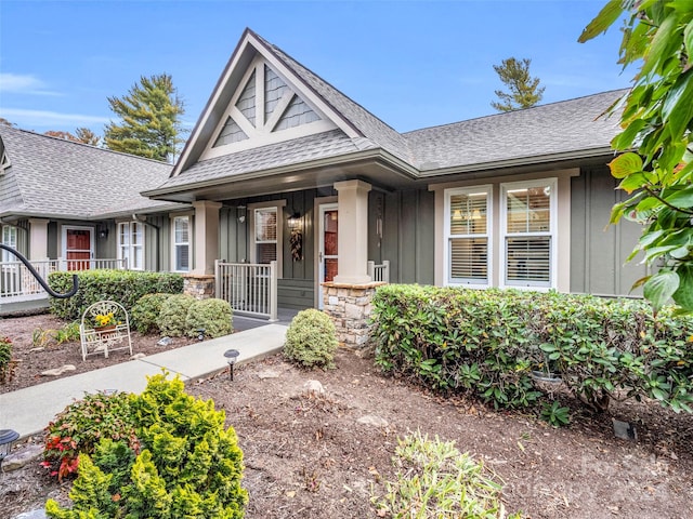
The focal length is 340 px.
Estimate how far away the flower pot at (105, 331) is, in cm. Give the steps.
Endpoints: (96, 334), (116, 331)
Real span ≈ 33.1 cm
Span in the image = √((116 - 96)² + (334 - 331)²) = 20 px
Depth = focal length · real span / span in the image = 340 · 33.1 / 20 = 562.7 cm
